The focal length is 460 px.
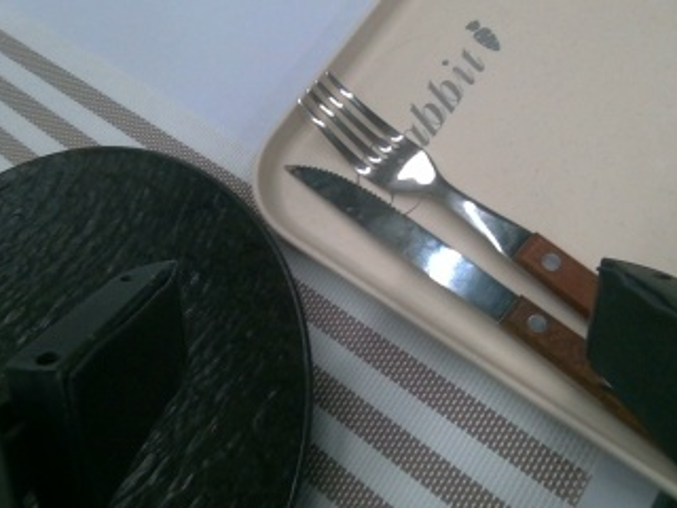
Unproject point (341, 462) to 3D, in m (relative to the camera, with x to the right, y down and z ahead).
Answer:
(0.001, 0.073, 0.160)

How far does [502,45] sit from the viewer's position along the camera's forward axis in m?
0.201

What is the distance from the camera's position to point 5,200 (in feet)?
0.662

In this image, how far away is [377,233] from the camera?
181mm

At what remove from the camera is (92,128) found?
0.234 meters

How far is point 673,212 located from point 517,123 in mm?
66

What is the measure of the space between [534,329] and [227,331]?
0.352ft

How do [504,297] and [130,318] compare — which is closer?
[130,318]

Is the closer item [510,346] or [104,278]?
[510,346]

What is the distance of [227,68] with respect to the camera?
23.1cm

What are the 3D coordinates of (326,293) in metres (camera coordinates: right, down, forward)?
(-0.005, 0.015, 0.181)

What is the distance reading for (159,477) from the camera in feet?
0.522

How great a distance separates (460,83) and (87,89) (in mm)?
193

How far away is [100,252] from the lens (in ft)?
0.632

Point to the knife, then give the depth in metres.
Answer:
(441, 259), 0.173 metres

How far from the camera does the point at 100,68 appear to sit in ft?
0.815

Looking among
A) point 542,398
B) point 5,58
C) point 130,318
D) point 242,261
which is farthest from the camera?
point 5,58

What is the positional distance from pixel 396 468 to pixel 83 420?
0.120 meters
